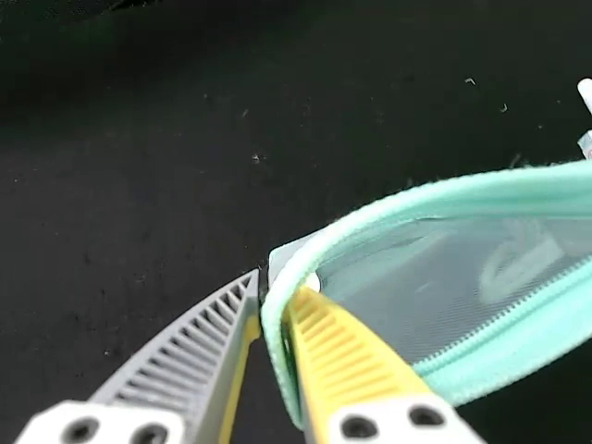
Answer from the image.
- Work out whether pixel (96, 330) or pixel (105, 81) is the more distant one.
- I think pixel (105, 81).
- What's the depth to pixel (406, 116)?
- It's about 30.2 centimetres away.
- Please compute the straight-line distance between pixel (105, 81) and pixel (96, 330).
- Approximately 18.7 centimetres.
- I'd like the distance from the camera to pixel (568, 80).
- It's 30.0 centimetres away.
- How far is pixel (547, 157) from where the picture was taken?
- 28.8 centimetres or so.
